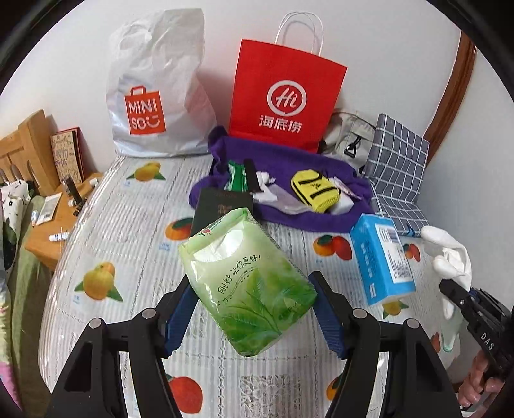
**Question:** Taking the white plastic bag at <161, 112> as reference, does the purple cloth at <281, 161> lie to the right or left of it in the picture?
**Answer:** right

**Question:** To put the yellow pouch where the white plastic bag at <161, 112> is, should it go right or left in the photo?
**Answer:** left

**Question:** I'm curious, is the green sachet wider than 100 mm?
**Answer:** no

**Question:** Is the white plastic bag at <161, 112> found to the left or right of the red paper bag at <286, 90> in this wrist-cam image?
**Answer:** left

**Question:** Given the location of the green sachet at <238, 270>, what camera-frame translation (left/right, up/down, forward/back) would bring the yellow pouch at <314, 190> to it? Use millimeters.
**Answer:** left: 121 mm, then down: 85 mm, then back: 250 mm

**Question:** Judging by the image, which way, down or up, should the green sachet go to reach the red paper bag at <286, 90>?
**Answer:** up

